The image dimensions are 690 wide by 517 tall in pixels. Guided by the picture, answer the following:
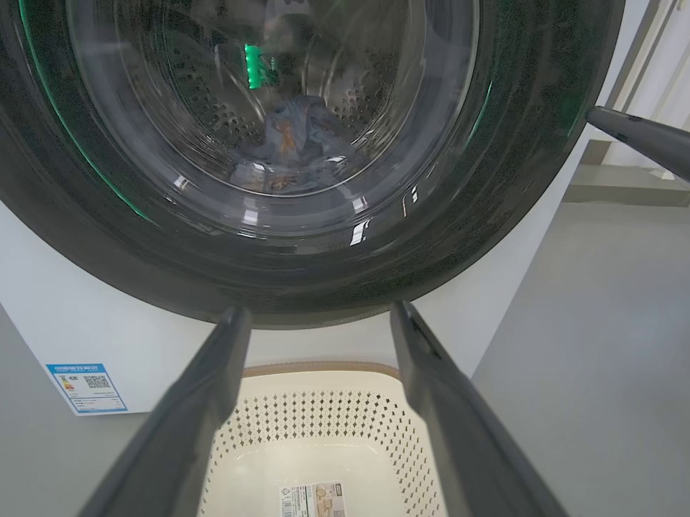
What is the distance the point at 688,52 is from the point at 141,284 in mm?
1632

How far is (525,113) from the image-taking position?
266 mm

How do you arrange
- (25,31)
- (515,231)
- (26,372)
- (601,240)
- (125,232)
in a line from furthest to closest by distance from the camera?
(601,240)
(26,372)
(515,231)
(125,232)
(25,31)

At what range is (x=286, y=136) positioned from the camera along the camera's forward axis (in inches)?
15.97

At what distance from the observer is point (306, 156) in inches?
15.76

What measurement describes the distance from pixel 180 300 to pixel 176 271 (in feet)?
0.099

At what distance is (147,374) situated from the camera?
42.6 centimetres

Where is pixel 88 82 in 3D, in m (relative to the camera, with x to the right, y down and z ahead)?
(-0.188, -0.129, 0.240)

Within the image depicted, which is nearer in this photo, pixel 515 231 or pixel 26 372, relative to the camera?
pixel 515 231

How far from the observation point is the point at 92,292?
1.094 feet

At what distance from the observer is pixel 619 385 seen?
60.0 cm

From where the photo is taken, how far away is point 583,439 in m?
0.516

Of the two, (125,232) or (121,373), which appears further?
(121,373)

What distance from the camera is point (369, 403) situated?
46.2 centimetres

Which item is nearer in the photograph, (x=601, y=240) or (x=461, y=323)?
(x=461, y=323)

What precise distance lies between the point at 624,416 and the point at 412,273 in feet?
1.589

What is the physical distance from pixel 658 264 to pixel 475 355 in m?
0.755

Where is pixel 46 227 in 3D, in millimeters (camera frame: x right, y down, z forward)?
(-231, -23, 255)

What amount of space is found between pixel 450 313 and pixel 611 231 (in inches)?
35.29

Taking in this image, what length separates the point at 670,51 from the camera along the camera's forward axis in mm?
1078

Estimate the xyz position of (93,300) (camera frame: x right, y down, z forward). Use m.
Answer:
(-0.254, 0.043, 0.341)

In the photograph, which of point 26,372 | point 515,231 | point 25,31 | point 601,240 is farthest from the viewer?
point 601,240

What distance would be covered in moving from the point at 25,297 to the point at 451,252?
16.34 inches
